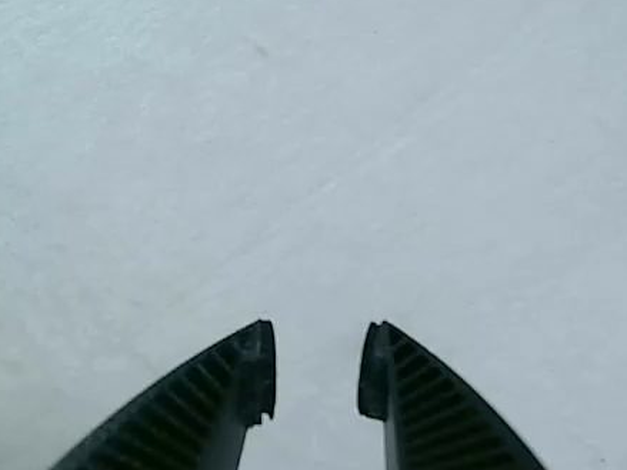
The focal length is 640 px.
how far between the spot at pixel x=527, y=122 and the spot at pixel x=624, y=337
Report lengths in cm. Approximately 10.2cm
Please tell me the depth of the spot at pixel x=354, y=19 as seen from the camera. Report lengths in cm. Approximately 31.8cm
which is deeper the spot at pixel x=587, y=225 or the spot at pixel x=222, y=2 The spot at pixel x=222, y=2
